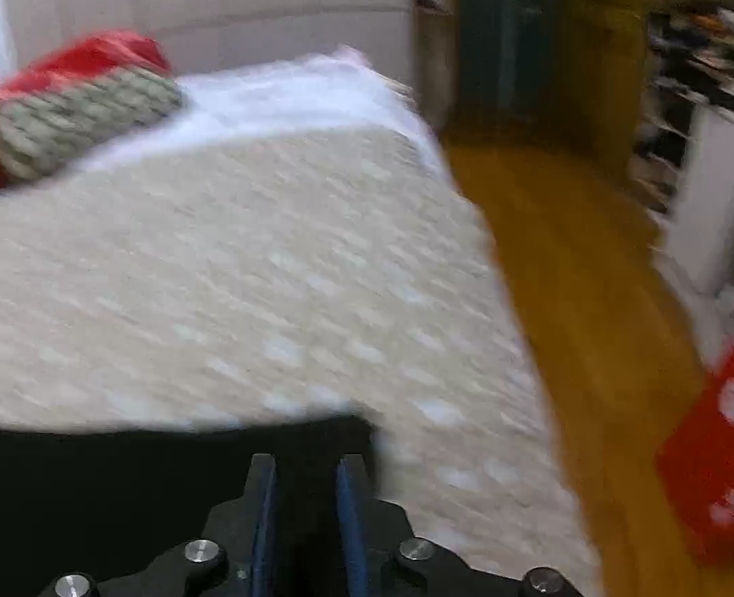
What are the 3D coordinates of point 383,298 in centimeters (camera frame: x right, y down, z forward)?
(1.1, 0.0, 29.0)

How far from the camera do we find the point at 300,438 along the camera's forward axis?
175 mm

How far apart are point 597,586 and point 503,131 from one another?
113.21 inches

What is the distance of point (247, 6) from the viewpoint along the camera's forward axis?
1.627 meters

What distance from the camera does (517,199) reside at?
173.8cm

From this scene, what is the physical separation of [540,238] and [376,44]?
1191 millimetres

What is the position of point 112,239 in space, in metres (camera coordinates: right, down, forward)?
(-0.255, -0.069, 0.376)

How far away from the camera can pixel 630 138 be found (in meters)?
1.899

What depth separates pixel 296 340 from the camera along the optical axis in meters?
0.257

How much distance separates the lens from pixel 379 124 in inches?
26.33

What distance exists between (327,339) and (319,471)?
0.343ft

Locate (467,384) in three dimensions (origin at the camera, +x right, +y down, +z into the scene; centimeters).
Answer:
(6.0, 4.9, 24.1)

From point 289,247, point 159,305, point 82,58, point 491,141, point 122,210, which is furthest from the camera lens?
point 491,141

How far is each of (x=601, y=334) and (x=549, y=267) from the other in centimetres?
32.6

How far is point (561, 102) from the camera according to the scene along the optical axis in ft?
8.562

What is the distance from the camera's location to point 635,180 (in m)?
1.869

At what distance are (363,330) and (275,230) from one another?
14.9 cm

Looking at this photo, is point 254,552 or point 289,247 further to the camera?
point 289,247

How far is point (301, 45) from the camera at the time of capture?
5.851 feet

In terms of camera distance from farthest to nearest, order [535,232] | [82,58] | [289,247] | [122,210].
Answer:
[535,232], [82,58], [122,210], [289,247]

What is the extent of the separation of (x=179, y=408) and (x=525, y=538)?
196 millimetres

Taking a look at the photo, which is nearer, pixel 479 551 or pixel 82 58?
pixel 479 551

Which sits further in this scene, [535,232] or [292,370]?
[535,232]
